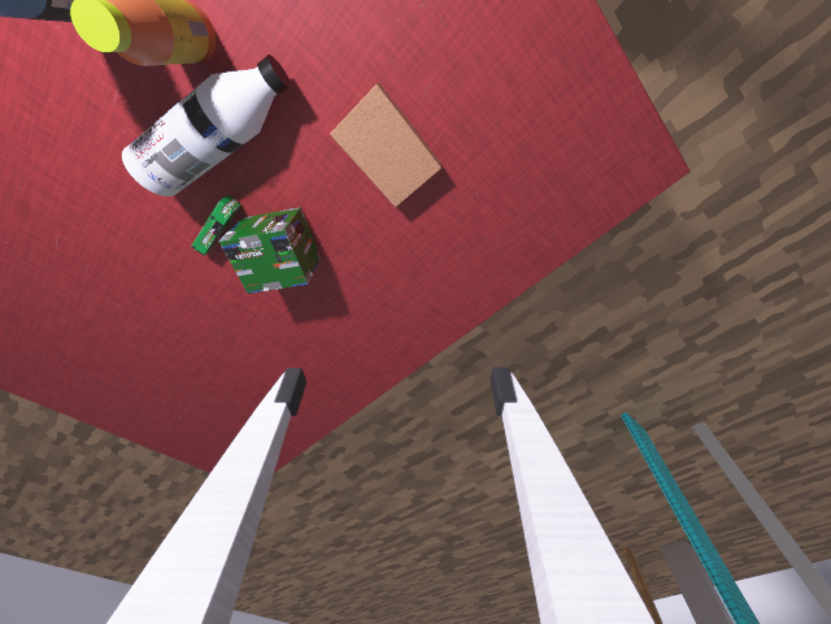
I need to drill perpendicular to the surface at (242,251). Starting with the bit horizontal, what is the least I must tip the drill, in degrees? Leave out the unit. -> 90
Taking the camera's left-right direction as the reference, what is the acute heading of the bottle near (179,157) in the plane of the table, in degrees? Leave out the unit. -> 30
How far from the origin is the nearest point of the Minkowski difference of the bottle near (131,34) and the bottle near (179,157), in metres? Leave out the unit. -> 0.017
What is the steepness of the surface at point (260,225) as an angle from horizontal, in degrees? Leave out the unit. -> 90
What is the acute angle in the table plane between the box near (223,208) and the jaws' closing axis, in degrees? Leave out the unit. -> 46
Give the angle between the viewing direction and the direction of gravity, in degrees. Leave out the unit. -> 36
